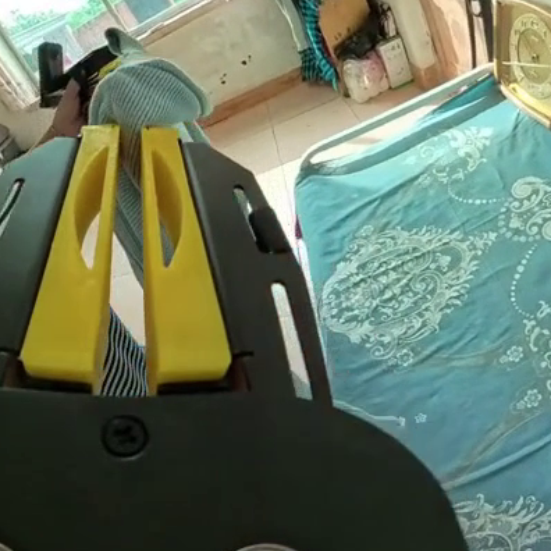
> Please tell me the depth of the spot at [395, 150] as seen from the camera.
I'd say 1447 mm.
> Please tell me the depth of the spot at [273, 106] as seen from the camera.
I'd say 3474 mm.
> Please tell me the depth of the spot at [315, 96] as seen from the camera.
I'd say 3275 mm.
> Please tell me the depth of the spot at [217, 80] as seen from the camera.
I'd say 3457 mm.
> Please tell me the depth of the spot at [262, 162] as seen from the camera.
I'd say 2888 mm.
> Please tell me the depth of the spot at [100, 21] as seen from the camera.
I'd say 3047 mm.
